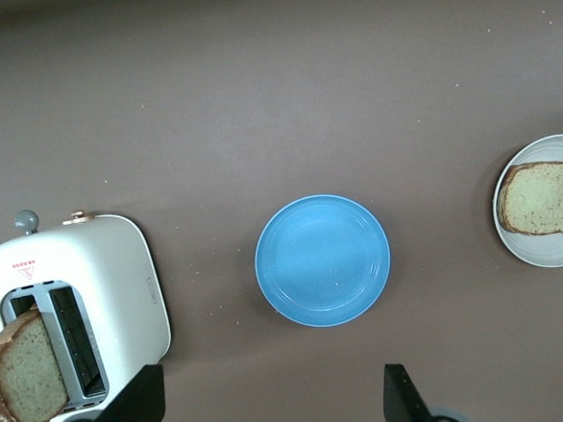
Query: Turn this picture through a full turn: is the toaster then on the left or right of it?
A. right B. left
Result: B.
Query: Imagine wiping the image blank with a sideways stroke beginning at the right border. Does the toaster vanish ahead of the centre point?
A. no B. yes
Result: A.
